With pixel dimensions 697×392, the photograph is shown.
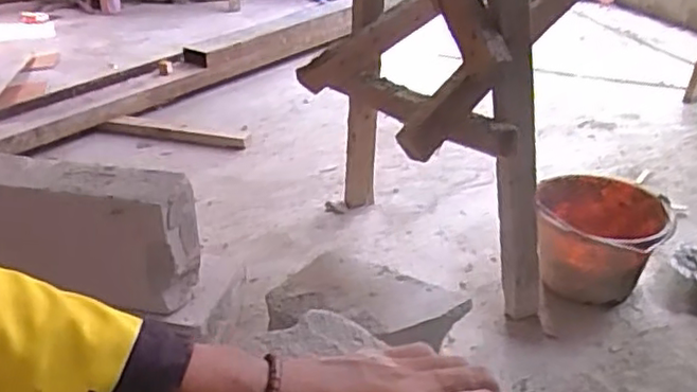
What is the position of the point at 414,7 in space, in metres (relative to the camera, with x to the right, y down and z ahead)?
(0.128, -0.368, 1.356)

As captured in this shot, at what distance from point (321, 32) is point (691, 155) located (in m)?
1.317

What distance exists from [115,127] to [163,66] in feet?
1.126

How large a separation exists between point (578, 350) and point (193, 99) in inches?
60.80

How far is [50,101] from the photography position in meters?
2.007

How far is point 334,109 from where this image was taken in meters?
2.195

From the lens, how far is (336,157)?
70.75 inches

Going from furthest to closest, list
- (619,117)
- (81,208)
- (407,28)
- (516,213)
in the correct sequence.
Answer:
(619,117), (407,28), (516,213), (81,208)

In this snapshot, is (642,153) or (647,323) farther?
(642,153)

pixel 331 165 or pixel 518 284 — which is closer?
pixel 518 284

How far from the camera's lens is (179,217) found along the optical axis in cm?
103.1

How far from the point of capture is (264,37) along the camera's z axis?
8.308ft

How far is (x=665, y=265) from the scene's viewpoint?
134.3 cm

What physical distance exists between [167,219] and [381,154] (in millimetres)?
945

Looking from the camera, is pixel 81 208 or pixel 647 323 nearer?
pixel 81 208

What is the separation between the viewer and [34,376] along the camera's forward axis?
318 millimetres

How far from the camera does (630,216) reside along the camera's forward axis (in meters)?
1.322

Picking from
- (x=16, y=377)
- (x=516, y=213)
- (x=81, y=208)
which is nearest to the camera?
(x=16, y=377)

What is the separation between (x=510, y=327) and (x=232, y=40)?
5.176 feet

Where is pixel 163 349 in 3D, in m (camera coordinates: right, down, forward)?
(-0.095, 0.078, 0.347)

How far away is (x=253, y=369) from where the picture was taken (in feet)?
1.173

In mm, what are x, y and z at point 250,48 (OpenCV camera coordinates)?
(-345, -520, 2394)

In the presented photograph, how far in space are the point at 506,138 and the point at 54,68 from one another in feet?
7.184
